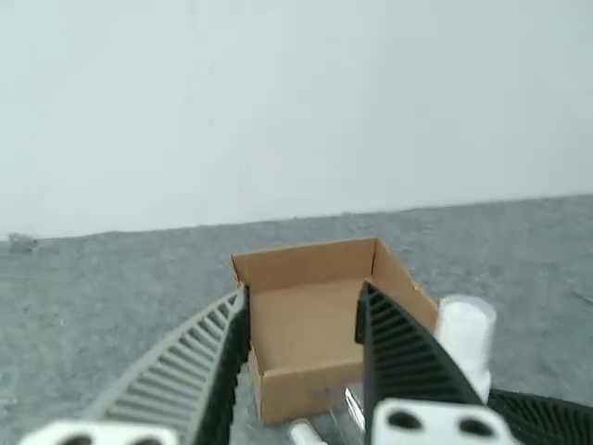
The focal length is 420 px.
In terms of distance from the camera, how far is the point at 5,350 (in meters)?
0.380

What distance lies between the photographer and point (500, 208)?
0.576 metres

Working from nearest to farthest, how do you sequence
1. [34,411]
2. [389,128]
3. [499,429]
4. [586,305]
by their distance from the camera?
[499,429] → [34,411] → [586,305] → [389,128]

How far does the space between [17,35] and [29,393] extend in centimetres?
34.7

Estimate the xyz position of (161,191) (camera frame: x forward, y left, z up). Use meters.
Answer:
(0.542, 0.173, 0.044)

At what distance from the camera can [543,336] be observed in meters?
0.388

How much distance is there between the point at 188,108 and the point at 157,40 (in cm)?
7.7

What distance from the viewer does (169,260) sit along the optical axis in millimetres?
495

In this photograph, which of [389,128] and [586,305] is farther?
[389,128]

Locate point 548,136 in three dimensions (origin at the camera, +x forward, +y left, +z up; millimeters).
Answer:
(582, -353, 123)

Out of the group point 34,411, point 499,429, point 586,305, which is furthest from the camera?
point 586,305

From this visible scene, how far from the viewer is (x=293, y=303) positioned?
17.19 inches

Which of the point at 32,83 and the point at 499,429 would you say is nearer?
the point at 499,429

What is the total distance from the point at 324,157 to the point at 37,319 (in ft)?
1.218

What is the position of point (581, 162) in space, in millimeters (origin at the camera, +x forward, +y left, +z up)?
(614, -420, 92)

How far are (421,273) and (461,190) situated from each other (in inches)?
8.11

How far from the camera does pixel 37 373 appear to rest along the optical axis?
0.363 metres

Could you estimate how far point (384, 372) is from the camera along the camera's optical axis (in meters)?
0.087

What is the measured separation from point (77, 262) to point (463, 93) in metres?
0.510

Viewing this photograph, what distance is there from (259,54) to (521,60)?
0.321 m

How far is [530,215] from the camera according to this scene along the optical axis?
559 millimetres

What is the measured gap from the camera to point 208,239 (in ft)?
1.741

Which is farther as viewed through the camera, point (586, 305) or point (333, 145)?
point (333, 145)
